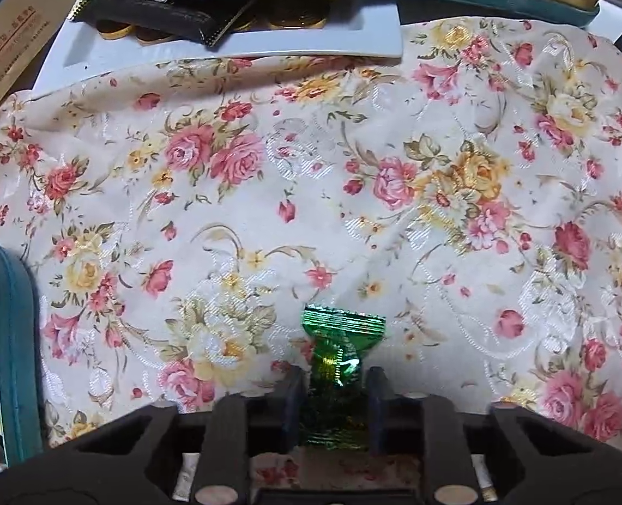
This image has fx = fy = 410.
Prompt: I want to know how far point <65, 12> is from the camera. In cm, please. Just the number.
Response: 22.0

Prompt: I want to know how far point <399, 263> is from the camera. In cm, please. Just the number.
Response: 17.3

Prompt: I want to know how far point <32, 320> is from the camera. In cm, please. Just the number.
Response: 16.9

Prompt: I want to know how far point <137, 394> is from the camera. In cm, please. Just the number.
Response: 16.3

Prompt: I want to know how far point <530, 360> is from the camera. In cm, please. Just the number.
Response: 15.5

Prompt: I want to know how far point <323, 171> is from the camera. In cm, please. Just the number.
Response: 18.3

